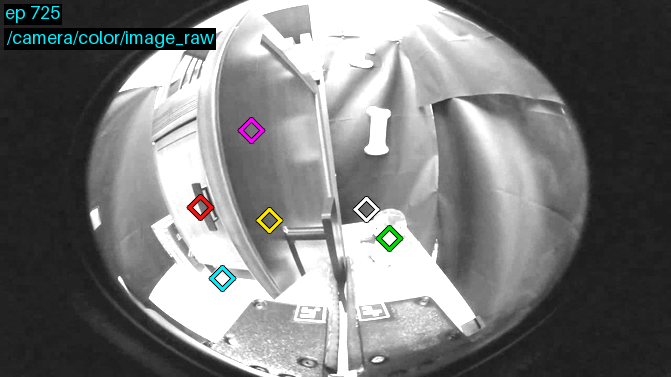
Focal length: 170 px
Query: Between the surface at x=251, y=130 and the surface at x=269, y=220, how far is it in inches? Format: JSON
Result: {"answer_in": 3}
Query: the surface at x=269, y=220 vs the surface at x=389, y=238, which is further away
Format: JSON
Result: {"answer": "surface at x=389, y=238"}
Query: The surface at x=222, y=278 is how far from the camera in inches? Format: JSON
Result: {"answer_in": 18}
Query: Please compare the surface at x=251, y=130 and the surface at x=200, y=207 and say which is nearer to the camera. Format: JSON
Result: {"answer": "surface at x=251, y=130"}
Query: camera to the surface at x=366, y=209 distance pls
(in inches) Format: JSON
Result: {"answer_in": 36}
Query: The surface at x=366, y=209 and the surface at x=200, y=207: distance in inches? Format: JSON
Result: {"answer_in": 31}
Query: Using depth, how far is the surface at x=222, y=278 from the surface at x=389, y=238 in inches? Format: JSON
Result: {"answer_in": 25}
